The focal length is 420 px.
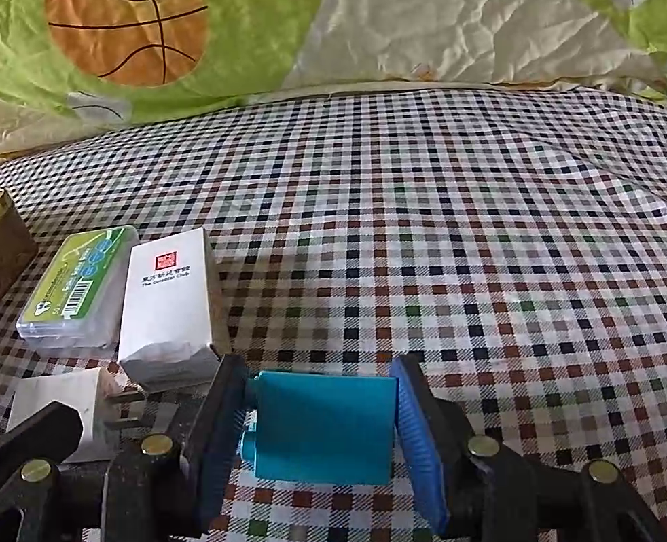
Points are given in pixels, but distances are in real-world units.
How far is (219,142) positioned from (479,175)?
0.209 m

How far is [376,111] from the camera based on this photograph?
34.2cm

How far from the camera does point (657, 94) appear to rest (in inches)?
13.14

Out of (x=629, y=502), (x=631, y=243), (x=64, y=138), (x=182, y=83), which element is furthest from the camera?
(x=64, y=138)

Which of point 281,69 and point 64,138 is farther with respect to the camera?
point 64,138

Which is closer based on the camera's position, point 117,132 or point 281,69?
point 281,69

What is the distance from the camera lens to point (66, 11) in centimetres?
26.3

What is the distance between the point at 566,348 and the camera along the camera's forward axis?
0.160 metres

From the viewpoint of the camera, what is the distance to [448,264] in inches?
8.03

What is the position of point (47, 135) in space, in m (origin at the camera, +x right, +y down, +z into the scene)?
(-0.322, -0.151, 0.373)

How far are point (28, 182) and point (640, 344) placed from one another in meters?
0.511

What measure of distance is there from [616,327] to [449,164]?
0.158 metres

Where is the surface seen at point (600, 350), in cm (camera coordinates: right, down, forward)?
(11.9, 3.6, 15.6)

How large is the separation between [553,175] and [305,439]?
0.245 meters

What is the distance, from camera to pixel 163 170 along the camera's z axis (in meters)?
0.308

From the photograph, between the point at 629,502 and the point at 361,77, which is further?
the point at 361,77

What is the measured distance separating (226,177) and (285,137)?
0.209 ft

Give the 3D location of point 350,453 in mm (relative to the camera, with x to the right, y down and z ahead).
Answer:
(5, 50, 108)

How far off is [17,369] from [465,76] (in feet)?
1.373

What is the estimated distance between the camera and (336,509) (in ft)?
0.410

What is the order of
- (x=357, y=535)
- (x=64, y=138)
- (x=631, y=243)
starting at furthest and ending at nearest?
(x=64, y=138)
(x=631, y=243)
(x=357, y=535)

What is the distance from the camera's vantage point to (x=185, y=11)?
28.7 cm

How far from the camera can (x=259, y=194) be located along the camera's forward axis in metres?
0.268
